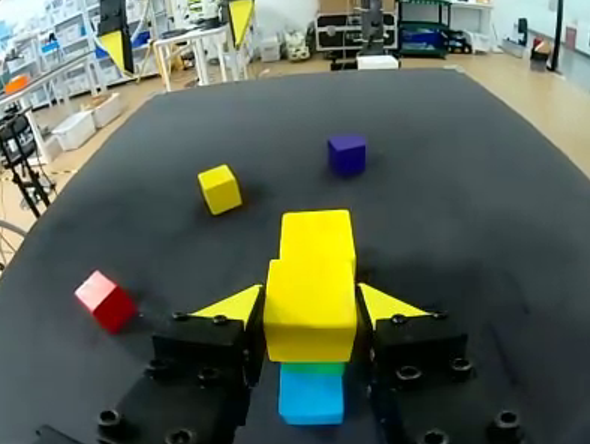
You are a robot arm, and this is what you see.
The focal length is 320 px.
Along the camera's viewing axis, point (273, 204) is 29.4 cm out.
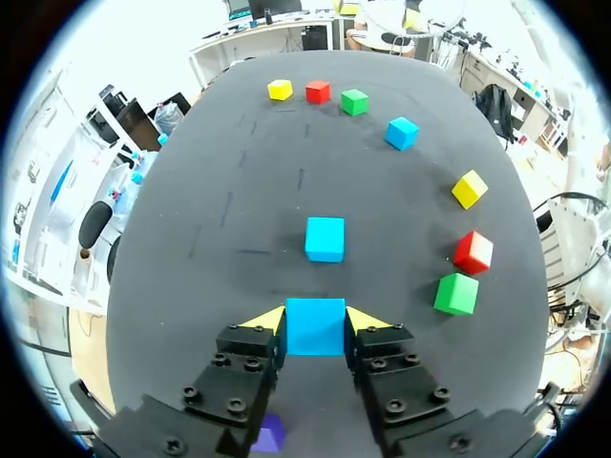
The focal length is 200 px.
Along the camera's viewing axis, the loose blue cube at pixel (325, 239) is 15.9 cm out.
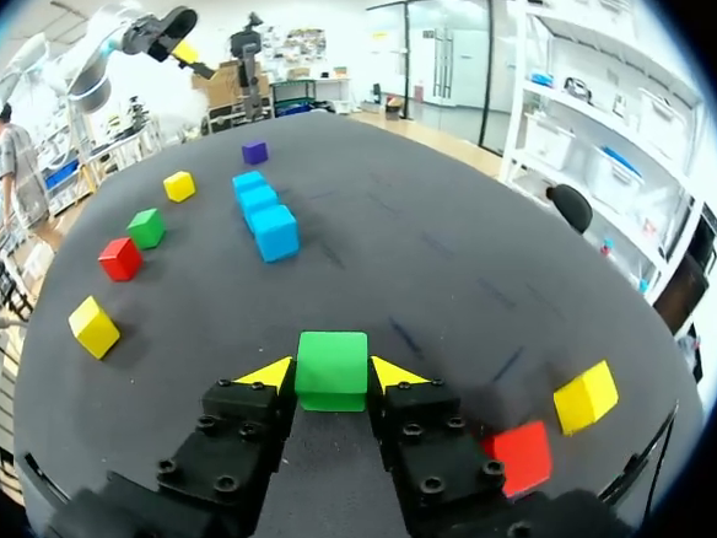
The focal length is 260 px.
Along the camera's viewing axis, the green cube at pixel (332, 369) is 9.7 cm out.
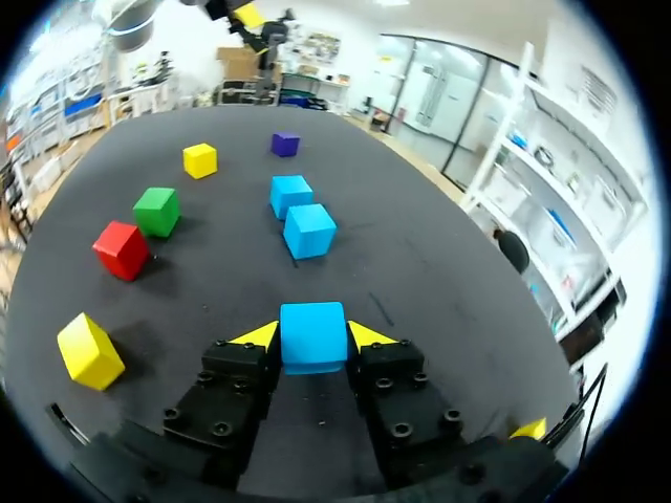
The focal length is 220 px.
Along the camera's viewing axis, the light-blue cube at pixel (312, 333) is 9.1 cm out.
